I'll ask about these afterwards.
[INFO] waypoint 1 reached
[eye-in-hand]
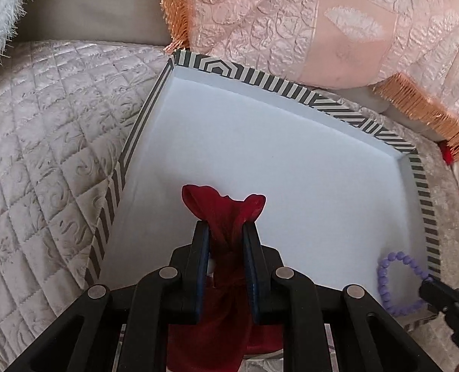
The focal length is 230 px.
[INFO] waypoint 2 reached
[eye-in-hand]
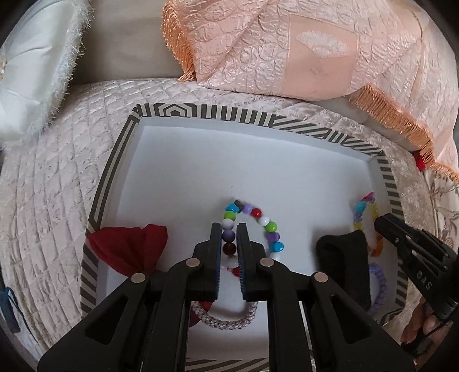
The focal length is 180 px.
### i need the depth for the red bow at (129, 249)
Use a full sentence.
From where the picture was taken, the red bow at (129, 249) is about 0.112 metres away.

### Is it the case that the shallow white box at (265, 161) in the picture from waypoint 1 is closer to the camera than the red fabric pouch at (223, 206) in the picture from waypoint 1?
no

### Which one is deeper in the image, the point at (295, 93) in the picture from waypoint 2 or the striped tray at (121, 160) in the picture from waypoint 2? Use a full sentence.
Of the pair the striped tray at (121, 160) in the picture from waypoint 2 and the point at (295, 93) in the picture from waypoint 2, the one farther out is the point at (295, 93) in the picture from waypoint 2.

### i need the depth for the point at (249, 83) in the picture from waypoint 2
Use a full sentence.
The range from the camera to the point at (249, 83) in the picture from waypoint 2 is 0.226 metres.

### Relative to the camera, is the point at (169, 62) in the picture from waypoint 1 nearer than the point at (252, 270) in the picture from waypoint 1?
no

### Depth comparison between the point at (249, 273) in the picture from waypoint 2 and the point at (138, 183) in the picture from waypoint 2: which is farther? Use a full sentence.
Of the point at (249, 273) in the picture from waypoint 2 and the point at (138, 183) in the picture from waypoint 2, the more remote from the camera is the point at (138, 183) in the picture from waypoint 2.

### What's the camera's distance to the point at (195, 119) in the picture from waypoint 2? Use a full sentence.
Relative to the camera, the point at (195, 119) in the picture from waypoint 2 sits at a depth of 0.178 metres.

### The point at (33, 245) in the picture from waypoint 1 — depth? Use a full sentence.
The point at (33, 245) in the picture from waypoint 1 is at a depth of 0.125 metres.

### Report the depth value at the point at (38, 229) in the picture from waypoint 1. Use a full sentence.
The range from the camera to the point at (38, 229) in the picture from waypoint 1 is 0.131 metres.

